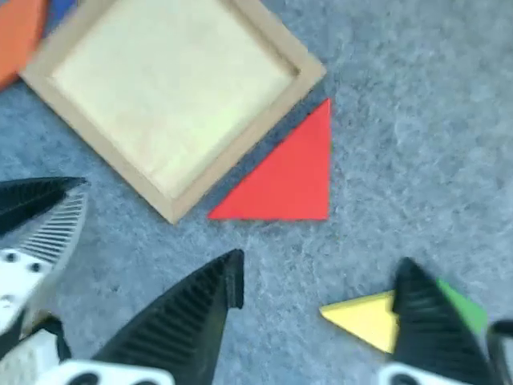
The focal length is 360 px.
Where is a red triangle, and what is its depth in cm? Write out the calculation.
Location: (292, 176)
Endpoints: (267, 156), (326, 218)
Size in the image = sqrt((326 - 267)^2 + (218 - 156)^2) = 86 px
Physical size: about 4.9 cm
Depth = focal length * physical size / size in the image = 360 * 4.9 / 86 = 20.5 cm
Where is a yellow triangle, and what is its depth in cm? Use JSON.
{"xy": [364, 317], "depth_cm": 20.7}
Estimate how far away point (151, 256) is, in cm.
21.6
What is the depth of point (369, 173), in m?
0.205
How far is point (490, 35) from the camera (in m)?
0.194
